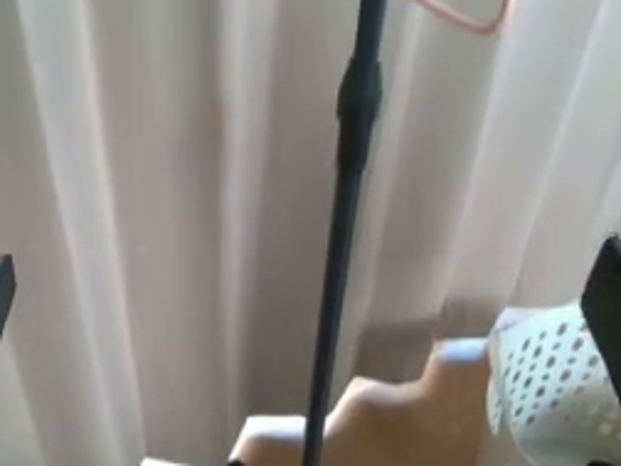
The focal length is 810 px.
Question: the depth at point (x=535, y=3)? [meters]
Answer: ~1.019 m

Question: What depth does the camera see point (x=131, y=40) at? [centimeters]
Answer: ~77.8 cm

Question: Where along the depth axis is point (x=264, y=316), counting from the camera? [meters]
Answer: ~1.195 m

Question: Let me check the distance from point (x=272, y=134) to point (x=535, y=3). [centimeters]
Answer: ~35.1 cm

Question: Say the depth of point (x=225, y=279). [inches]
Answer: ~39.0 in

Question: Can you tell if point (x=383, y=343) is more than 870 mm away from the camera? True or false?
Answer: true

